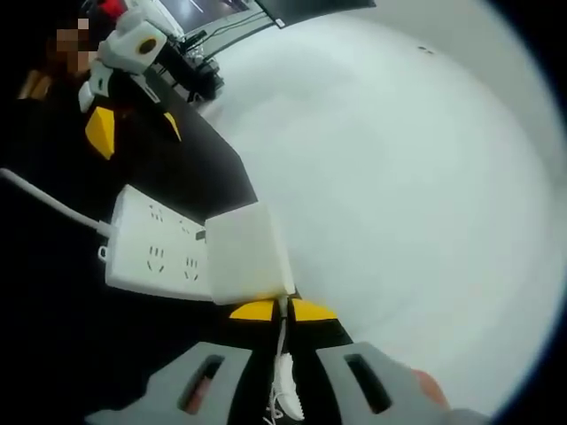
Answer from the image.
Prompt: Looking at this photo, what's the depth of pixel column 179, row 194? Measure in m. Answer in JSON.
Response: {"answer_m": 0.260}

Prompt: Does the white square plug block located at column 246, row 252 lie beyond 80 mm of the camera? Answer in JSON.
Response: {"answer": true}

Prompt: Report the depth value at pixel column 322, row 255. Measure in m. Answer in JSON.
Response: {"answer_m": 0.596}

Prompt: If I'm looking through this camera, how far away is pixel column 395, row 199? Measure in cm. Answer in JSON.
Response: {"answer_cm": 56.4}

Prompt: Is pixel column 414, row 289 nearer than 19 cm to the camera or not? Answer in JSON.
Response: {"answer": false}

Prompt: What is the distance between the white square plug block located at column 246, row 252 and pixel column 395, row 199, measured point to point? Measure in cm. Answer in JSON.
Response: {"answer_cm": 60.6}

